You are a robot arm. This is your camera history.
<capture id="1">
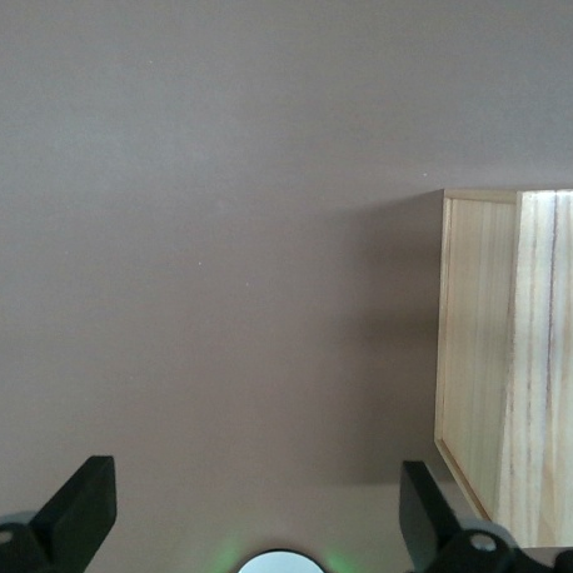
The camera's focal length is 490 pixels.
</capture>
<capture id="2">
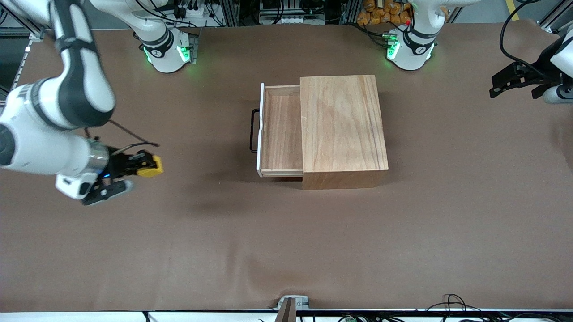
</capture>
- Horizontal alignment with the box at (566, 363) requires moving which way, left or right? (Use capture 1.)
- right
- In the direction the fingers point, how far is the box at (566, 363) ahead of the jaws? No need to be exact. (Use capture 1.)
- 261 millimeters
